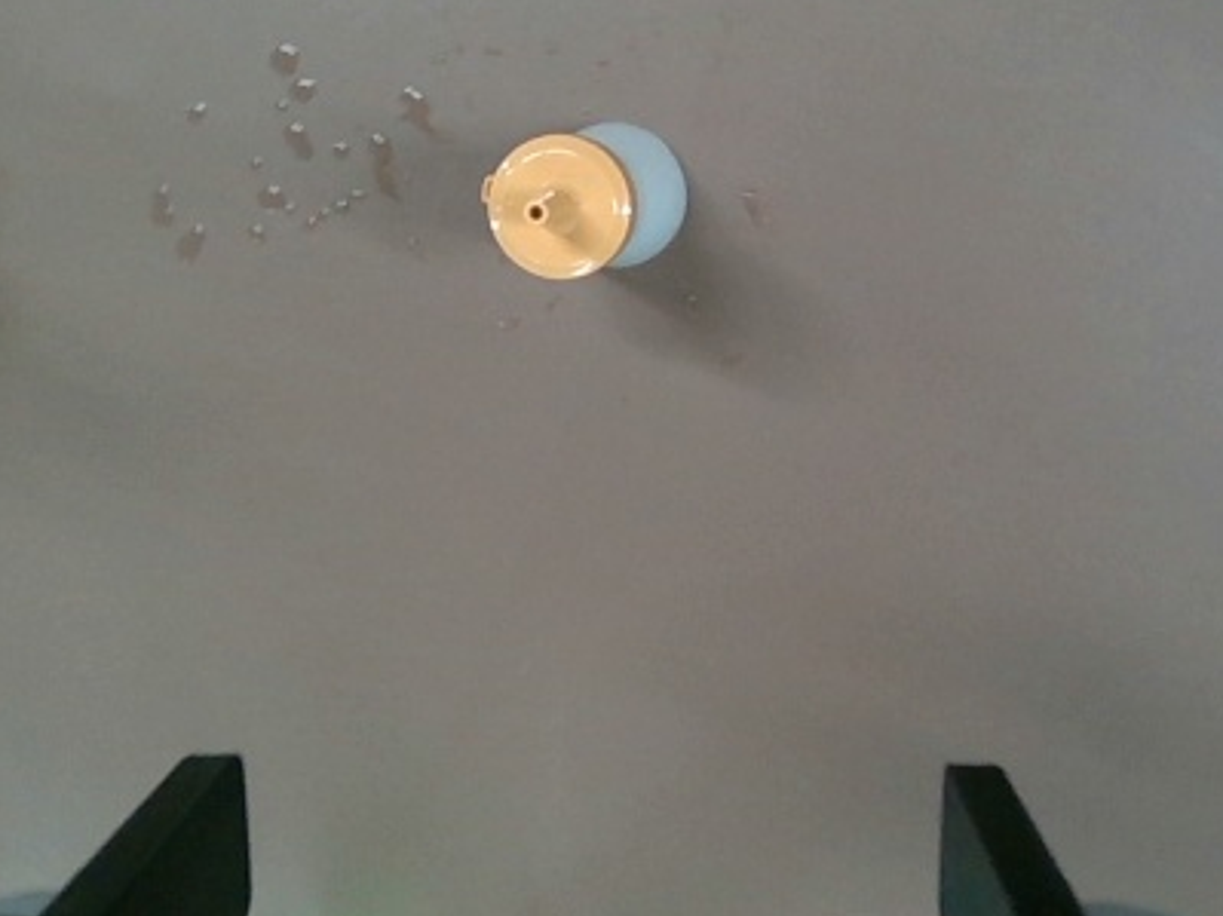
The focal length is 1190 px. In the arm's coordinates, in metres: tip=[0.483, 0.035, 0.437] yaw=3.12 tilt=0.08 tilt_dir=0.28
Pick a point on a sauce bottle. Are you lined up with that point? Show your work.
Sauce bottle: pixel (583, 200)
Where the gripper would land: (720, 353)
Error right in the picture ≈ -0.043 m
Error up in the picture ≈ 0.079 m
Picture right, in the arm's axes = (cos(yaw), sin(yaw)) = (cos(3.12), sin(3.12)) = (-1.000, 0.022)
Picture up, in the arm's axes = (-sin(yaw), cos(yaw)) = (-0.022, -1.000)
Move = error right * picture right + error up * picture up = -0.043 * (-1.000, 0.022) + 0.079 * (-0.022, -1.000) = (0.041, -0.080) m
New position = tip + move = (0.483, 0.035) + (0.041, -0.080) = (0.524, -0.045) m
Length of the move = sqrt(0.041^2 + (-0.080)^2) = 0.090 m
Lined up (within 0.02 m)? 0.090 >= 0.02, so no
